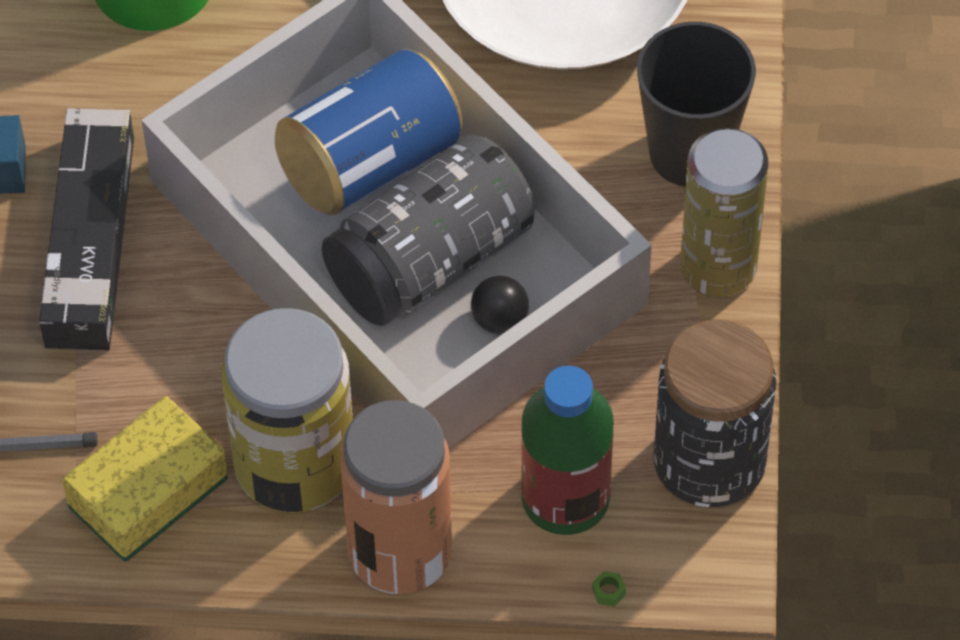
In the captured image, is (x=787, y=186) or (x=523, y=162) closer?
(x=523, y=162)

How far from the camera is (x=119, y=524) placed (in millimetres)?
2263

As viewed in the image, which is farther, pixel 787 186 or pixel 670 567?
pixel 787 186

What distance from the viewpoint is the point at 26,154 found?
2463 mm

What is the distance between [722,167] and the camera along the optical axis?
2291 mm

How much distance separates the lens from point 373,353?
90.04 inches

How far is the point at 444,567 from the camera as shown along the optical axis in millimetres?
2276

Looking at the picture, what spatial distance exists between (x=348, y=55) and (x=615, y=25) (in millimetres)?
193

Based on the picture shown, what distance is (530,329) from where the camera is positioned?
229.6cm

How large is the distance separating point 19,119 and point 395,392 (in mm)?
358

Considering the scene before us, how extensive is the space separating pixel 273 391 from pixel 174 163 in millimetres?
250

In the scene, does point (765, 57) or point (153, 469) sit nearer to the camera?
point (153, 469)

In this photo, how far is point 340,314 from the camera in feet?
7.556

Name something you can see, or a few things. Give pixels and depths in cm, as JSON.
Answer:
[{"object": "cup", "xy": [691, 90], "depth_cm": 244.4}, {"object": "jar", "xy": [714, 413], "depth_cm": 220.6}]

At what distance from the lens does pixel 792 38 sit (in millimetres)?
3565

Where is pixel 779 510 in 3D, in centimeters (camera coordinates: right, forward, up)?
(28.1, 327.8, -17.9)

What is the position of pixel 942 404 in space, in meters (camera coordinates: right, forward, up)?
(0.441, 3.337, -0.081)

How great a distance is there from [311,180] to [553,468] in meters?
0.276
